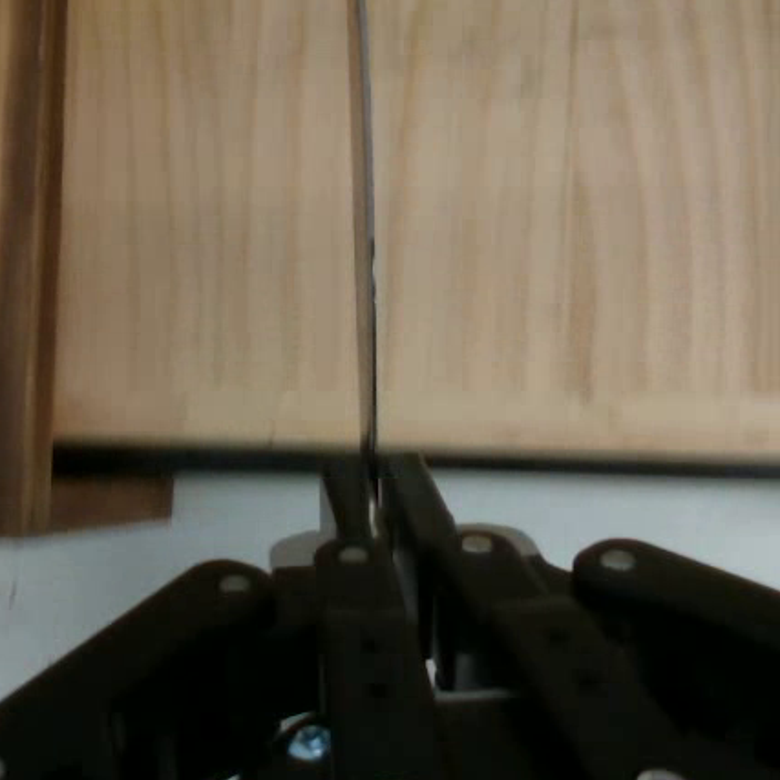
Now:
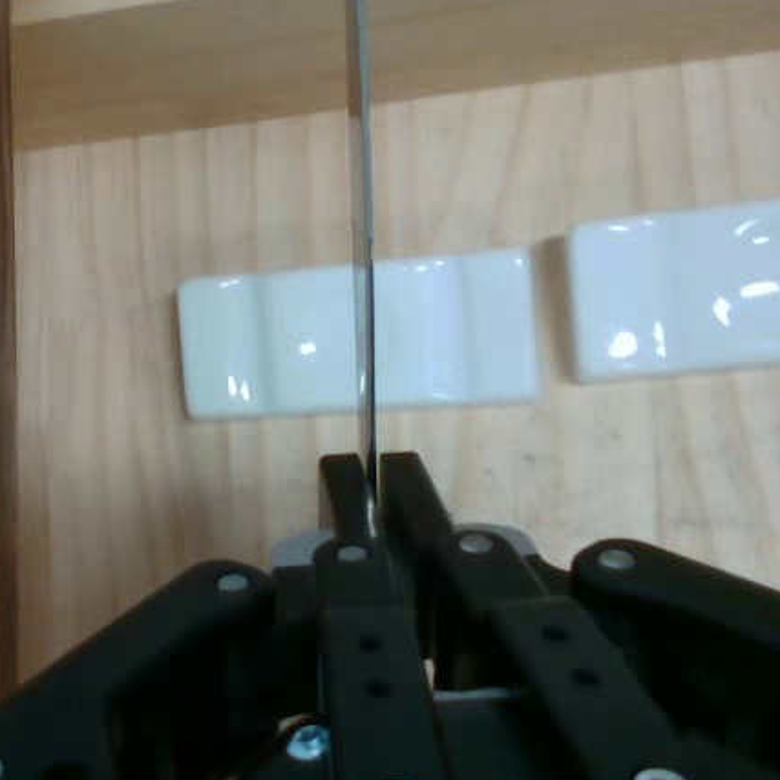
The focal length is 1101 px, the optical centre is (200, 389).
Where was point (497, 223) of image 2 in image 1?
out of view
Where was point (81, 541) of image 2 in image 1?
[102, 77]
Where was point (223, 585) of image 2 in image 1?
on the gripper
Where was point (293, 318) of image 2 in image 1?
out of view
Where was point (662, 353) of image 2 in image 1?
out of view
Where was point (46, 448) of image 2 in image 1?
[77, 1]
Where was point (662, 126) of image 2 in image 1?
out of view
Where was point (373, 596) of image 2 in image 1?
on the gripper
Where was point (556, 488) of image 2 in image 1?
[493, 20]
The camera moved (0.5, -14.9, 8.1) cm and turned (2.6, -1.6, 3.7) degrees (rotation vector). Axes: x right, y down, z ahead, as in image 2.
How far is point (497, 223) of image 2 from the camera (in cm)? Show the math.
Same point in image 1: out of view, so can't triangulate
Depth by eye ≈ 33.0 cm
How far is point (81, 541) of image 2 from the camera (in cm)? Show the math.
Same point in image 1: (102, 77)
Lens distortion: small
Without the rotation = (102, 77) rotated by (-2.6, 1.6, -3.7) degrees = (116, 137)
Parallax in y = 137 - 541 = -404 px
Pixels from centre = 137 - 389 = -252 px
Depth = (focal length × move down - pixels from centre × move ahead) / parallax = (1101 × (-14.9) - (-252) × 8.1) / (-404) = (-16404.9 - (-2041.2)) / (-404) = -14363.7 / (-404) = 35.6 cm
